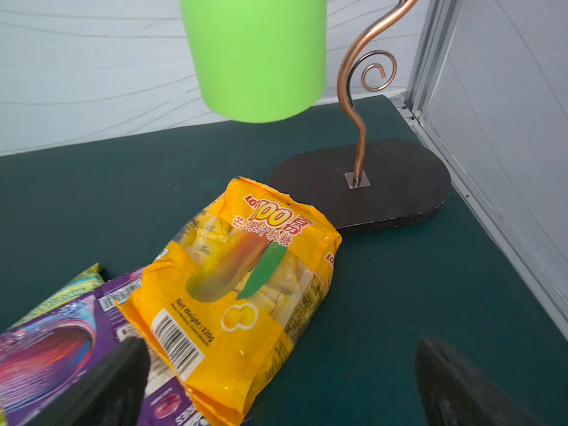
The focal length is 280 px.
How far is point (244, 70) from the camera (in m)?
0.160
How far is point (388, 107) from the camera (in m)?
0.482
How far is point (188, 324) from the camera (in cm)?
21.9
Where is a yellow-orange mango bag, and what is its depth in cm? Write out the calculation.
Location: (222, 306)
Endpoints: (164, 250), (295, 342)
Size in pixels = √((295 − 164)² + (342 − 250)²) = 160 px
Actual size ≈ 14.0 cm
Distance = focal length × actual size ÷ size in pixels = 280 × 14.0 ÷ 160 = 24.5 cm
